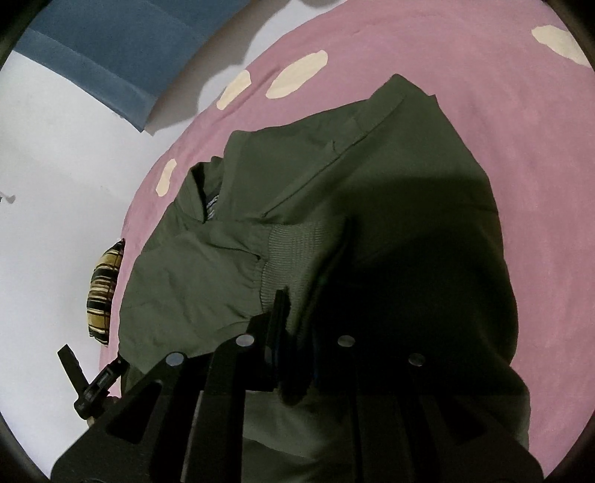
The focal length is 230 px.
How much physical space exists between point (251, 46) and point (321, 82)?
0.495 metres

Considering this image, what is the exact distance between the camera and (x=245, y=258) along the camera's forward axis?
0.164 meters

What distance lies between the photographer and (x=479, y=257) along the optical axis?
0.243 ft

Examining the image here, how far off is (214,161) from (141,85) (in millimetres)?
506

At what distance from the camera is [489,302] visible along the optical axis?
0.068m

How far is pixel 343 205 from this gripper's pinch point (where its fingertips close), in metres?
0.059

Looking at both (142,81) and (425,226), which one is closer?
(425,226)

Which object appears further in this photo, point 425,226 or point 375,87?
point 375,87

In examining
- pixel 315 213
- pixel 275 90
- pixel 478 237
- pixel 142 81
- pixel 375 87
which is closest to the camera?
pixel 478 237

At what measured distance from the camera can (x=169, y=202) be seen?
15.65 inches

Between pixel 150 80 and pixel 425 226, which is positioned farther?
pixel 150 80

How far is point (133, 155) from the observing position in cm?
78.8

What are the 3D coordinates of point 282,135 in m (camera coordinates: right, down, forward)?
(-0.015, -0.091, 0.188)

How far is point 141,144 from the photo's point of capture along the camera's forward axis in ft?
2.447

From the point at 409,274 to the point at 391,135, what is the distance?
2.80 inches

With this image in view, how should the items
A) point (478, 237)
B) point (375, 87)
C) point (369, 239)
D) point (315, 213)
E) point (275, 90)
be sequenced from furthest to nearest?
point (275, 90), point (375, 87), point (315, 213), point (369, 239), point (478, 237)

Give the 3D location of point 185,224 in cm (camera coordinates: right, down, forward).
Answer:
(-14.2, -1.7, 26.2)

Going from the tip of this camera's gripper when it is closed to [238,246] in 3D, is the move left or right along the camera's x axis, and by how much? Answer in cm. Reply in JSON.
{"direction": "left", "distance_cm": 4.6}

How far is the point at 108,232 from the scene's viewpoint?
0.936m

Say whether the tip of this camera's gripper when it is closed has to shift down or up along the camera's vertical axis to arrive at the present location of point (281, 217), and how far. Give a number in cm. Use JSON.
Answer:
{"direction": "up", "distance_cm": 5.0}

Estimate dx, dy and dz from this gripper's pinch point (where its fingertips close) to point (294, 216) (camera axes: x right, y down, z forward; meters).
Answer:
(-0.004, -0.050, 0.013)

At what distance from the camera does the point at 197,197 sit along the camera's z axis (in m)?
0.267

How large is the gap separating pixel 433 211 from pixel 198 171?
0.299 metres

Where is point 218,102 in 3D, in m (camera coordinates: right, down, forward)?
(-0.178, -0.299, 0.420)

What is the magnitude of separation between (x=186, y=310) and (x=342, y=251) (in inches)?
6.35

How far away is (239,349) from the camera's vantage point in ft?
0.237

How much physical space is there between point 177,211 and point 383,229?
0.909 ft
